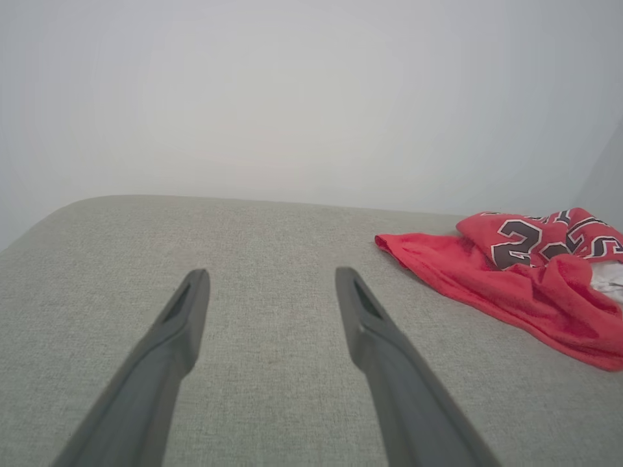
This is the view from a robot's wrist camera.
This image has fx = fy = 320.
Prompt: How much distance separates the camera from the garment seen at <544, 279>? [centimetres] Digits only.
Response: 30.4

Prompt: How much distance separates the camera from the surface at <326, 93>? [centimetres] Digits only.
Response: 60.3

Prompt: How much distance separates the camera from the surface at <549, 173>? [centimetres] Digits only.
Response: 73.9

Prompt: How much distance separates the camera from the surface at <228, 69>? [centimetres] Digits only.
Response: 56.0

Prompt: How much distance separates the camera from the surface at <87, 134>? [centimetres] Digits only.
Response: 57.4

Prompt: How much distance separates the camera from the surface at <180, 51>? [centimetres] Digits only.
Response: 53.5

